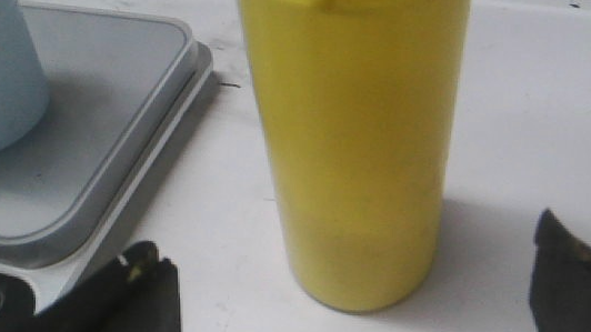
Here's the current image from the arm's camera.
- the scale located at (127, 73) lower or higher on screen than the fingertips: higher
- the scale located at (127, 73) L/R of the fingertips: left
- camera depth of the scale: 267mm
